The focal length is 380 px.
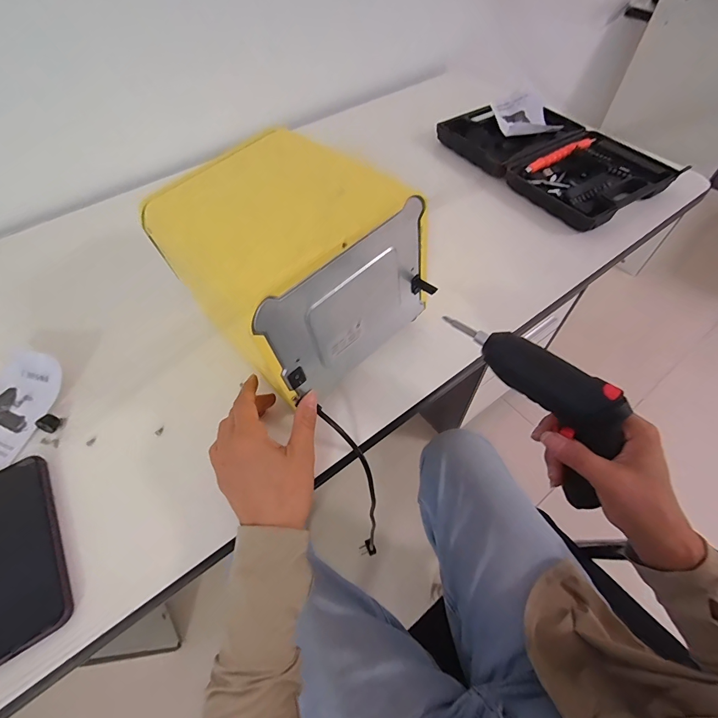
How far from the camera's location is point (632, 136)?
6.176ft

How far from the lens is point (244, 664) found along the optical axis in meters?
0.254

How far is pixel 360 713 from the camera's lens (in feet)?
1.403

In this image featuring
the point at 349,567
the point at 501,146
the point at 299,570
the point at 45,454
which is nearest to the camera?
the point at 299,570

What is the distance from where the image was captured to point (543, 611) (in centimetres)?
45.9

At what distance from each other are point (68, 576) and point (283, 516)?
196mm

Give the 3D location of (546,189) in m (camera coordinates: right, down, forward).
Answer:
(0.294, -0.266, 0.600)

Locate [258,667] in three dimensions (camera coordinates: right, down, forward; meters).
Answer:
(-0.067, 0.204, 0.253)

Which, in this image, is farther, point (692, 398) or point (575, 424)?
point (692, 398)

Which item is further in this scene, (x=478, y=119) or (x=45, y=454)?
(x=478, y=119)

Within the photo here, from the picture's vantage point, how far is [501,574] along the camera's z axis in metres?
0.525

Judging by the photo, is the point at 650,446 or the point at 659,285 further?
the point at 659,285

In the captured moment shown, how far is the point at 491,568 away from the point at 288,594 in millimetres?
363

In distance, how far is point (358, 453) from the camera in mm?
379

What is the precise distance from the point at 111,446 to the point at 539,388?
0.413 m

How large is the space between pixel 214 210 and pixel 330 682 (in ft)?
1.714

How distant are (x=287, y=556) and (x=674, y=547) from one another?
0.293 m

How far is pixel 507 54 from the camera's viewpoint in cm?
160.4

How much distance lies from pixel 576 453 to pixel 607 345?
188.3cm

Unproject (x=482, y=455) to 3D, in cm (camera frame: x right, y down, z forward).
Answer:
(20.7, 16.1, 64.0)

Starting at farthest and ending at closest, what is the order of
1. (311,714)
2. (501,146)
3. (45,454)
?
1. (501,146)
2. (311,714)
3. (45,454)

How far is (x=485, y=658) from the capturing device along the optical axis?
48.6cm

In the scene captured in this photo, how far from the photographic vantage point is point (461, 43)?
1.637m
